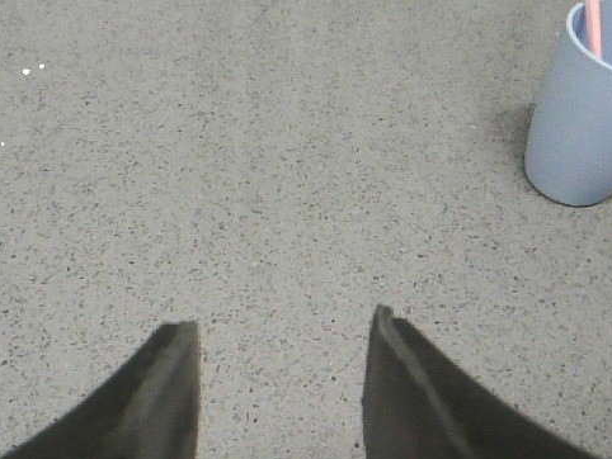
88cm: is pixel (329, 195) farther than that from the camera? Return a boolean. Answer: false
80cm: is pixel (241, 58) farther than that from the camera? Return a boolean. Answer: false
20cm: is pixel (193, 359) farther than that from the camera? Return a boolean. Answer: false
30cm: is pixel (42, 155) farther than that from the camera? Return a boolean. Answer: true
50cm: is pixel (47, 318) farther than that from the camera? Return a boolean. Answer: false
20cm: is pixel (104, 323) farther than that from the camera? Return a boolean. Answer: true
